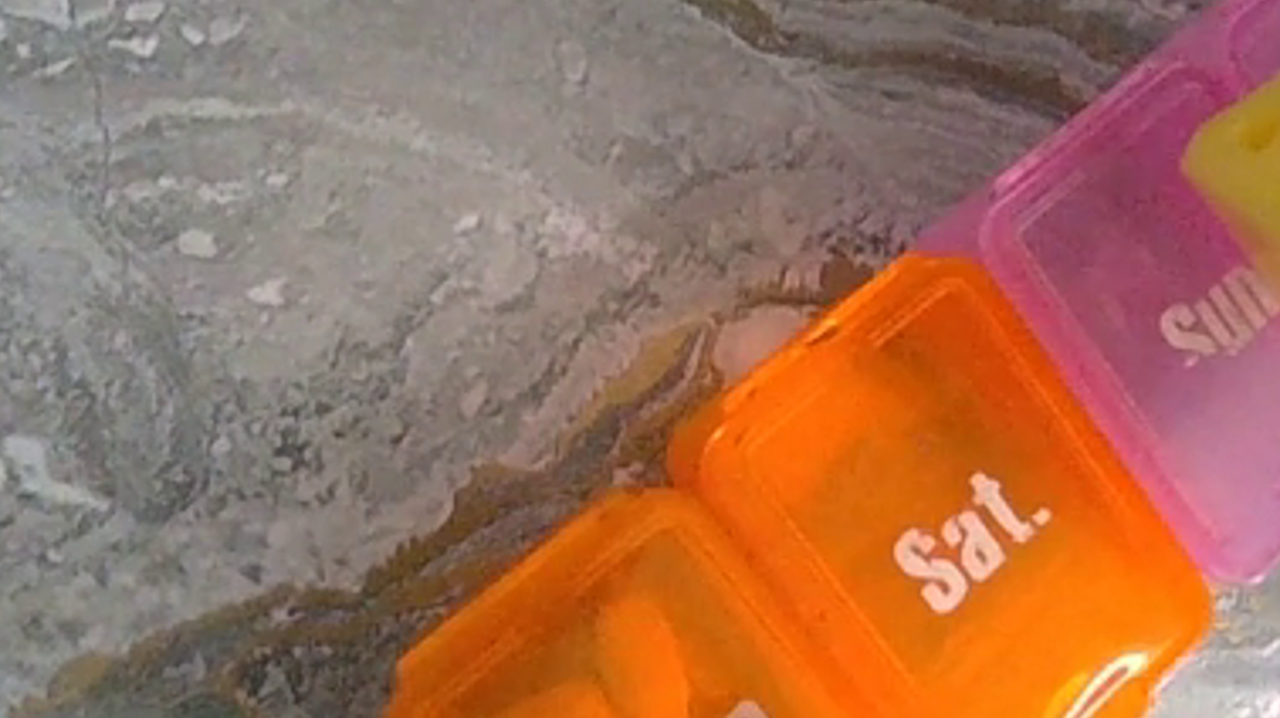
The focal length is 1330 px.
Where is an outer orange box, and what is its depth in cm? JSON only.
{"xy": [909, 469], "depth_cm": 10.2}
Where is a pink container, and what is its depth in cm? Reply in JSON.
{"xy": [1247, 441], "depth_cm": 11.0}
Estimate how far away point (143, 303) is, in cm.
10.8
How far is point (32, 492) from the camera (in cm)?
10.4
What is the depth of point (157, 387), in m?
0.108
